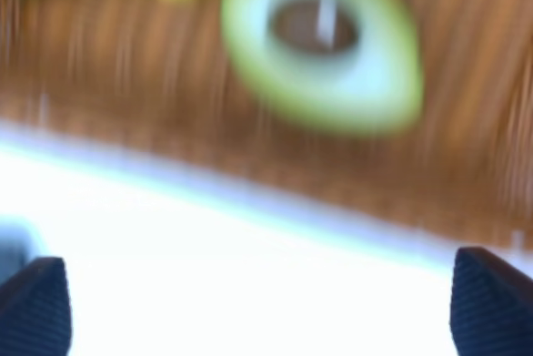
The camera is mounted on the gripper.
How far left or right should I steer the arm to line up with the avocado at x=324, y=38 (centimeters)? 3.3 centimeters to the right
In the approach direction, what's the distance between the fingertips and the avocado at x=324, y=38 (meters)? Around 0.145 meters
